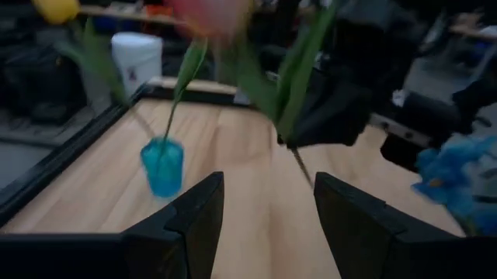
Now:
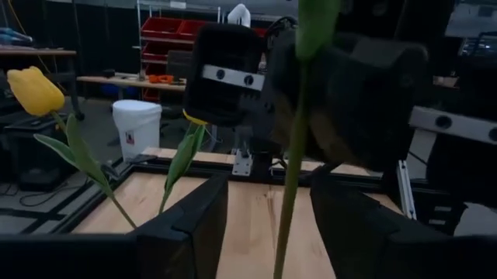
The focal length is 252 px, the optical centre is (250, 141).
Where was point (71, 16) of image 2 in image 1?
out of view
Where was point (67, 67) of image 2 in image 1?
out of view
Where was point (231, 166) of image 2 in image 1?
[233, 96]
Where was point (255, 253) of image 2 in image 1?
[253, 165]
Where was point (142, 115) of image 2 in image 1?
[143, 49]
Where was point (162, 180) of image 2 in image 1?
[168, 105]
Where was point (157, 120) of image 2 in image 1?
[158, 56]
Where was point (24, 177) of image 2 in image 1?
[35, 112]
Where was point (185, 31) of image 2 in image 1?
out of view
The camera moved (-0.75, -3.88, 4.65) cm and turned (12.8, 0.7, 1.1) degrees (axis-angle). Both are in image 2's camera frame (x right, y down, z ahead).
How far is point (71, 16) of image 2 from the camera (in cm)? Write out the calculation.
Same point in image 1: out of view, so can't triangulate
Depth ~ 372.0 cm
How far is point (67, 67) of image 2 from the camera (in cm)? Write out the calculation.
Same point in image 1: out of view, so can't triangulate
Depth ~ 325.4 cm
